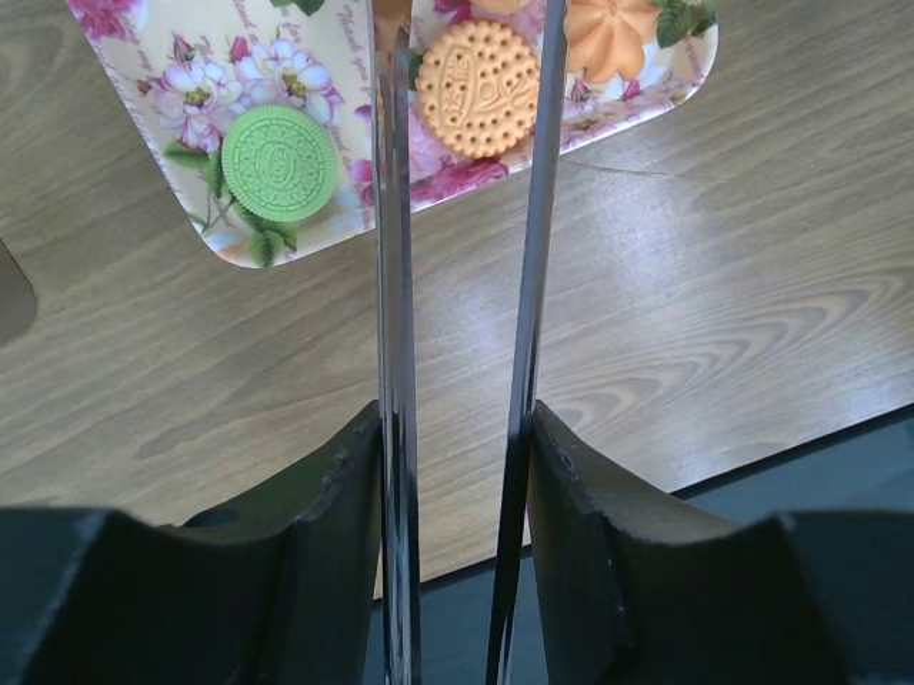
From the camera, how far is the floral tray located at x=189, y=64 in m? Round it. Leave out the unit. 0.21
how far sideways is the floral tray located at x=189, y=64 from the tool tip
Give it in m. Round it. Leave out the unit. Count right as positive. -0.10
